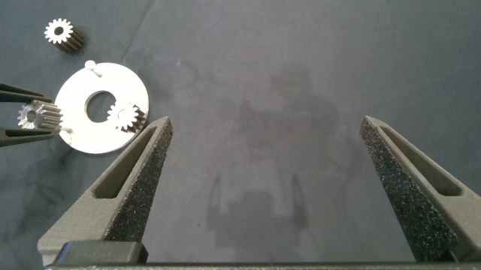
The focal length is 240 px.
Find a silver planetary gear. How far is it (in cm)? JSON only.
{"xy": [125, 116], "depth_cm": 32.0}
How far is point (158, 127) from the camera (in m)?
0.111
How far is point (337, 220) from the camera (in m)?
0.319
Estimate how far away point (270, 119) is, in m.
0.349
